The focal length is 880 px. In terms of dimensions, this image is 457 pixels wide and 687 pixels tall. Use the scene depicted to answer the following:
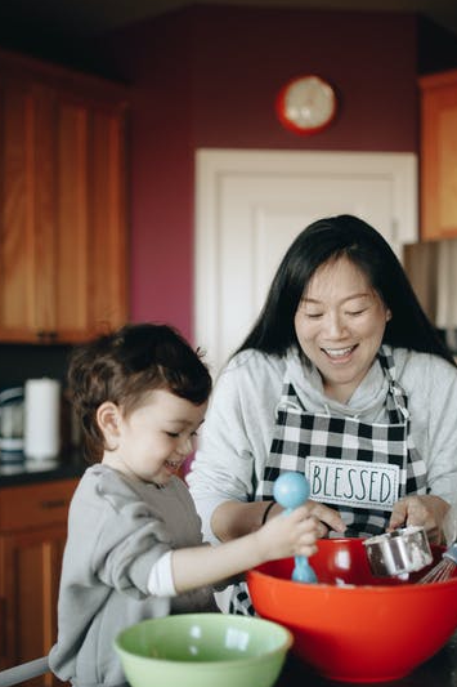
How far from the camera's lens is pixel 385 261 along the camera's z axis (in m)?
1.55

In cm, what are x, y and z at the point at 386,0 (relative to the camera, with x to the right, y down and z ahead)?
(66, -143, 372)

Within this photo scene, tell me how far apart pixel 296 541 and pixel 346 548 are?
0.28 m

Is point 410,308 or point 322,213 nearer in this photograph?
point 410,308

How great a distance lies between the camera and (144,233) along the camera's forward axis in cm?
401

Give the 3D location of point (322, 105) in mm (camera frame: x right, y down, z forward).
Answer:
(398, -1006, 3758)

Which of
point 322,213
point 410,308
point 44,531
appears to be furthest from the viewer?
point 322,213

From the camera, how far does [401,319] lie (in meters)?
1.62

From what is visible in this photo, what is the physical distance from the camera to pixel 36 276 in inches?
144

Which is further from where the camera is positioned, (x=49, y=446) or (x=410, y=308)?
(x=49, y=446)

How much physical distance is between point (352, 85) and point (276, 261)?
0.81 m

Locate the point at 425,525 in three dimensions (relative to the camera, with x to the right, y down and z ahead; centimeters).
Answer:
(27, 25, 121)

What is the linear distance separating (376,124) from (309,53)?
16.6 inches

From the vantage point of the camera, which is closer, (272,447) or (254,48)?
(272,447)

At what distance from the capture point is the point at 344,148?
380 cm

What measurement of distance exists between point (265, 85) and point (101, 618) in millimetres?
3128

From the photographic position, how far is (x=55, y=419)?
359cm

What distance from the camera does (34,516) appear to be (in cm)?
318

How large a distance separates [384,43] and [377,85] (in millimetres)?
192

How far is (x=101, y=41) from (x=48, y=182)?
0.91 metres

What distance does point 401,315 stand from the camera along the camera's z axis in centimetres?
161

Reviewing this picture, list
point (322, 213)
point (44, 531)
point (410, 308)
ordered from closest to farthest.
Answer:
point (410, 308) < point (44, 531) < point (322, 213)

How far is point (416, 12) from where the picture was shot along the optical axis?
3.82 meters
